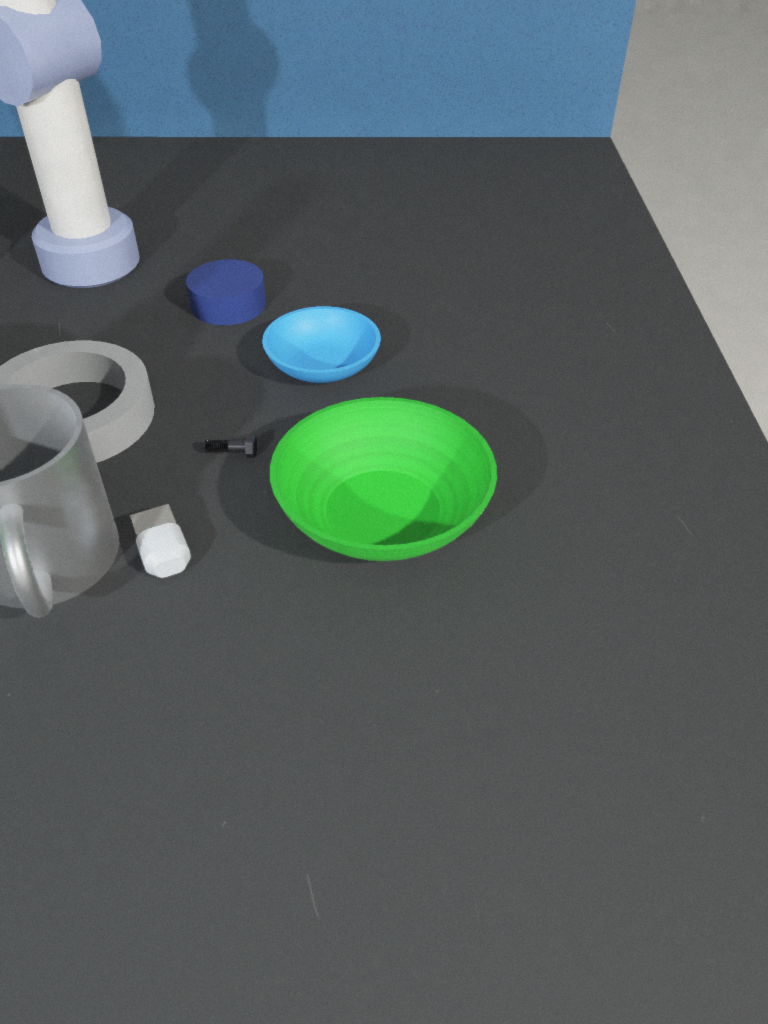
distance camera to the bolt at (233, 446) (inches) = 20.4
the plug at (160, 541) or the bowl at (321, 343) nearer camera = plug
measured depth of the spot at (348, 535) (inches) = 18.5
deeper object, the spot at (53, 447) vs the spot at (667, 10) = spot at (667, 10)
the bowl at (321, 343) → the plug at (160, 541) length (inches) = 8.6
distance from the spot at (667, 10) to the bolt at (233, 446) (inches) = 148.3
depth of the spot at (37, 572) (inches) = 16.6
